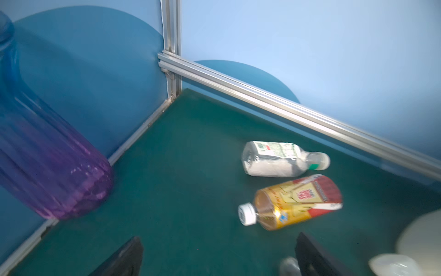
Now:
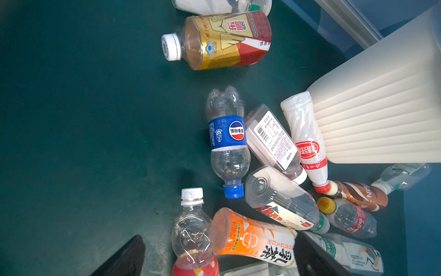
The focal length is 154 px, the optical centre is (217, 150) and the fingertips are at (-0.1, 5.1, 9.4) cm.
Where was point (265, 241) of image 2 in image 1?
out of view
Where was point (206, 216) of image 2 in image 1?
out of view
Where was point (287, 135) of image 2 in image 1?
out of view
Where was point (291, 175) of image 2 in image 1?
out of view
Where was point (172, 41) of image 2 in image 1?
[248, 210]
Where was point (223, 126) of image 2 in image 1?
out of view
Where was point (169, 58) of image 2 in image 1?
[245, 224]
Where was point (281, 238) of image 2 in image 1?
out of view
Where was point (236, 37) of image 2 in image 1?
[306, 204]
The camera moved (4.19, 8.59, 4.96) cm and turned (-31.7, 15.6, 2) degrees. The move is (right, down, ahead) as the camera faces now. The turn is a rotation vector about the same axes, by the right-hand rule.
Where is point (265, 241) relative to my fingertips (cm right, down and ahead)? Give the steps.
Same point in image 1: out of view, so can't triangulate
Depth ≈ 22.6 cm
Right of the camera ≈ 7.1 cm
Down from the camera ≈ 12.5 cm
From the fingertips = (right, down, depth) − fingertips = (7.1, 12.5, 22.6) − (-0.1, 5.1, 9.4) = (7.2, 7.4, 13.2) cm
Between the fingers? no
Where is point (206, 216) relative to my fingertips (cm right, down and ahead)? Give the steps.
Same point in image 1: out of view, so can't triangulate
Depth ≈ 21.8 cm
Right of the camera ≈ -1.5 cm
Down from the camera ≈ 8.7 cm
From the fingertips = (right, down, depth) − fingertips = (-1.5, 8.7, 21.8) − (-0.1, 5.1, 9.4) = (-1.4, 3.6, 12.4) cm
Between the fingers? no
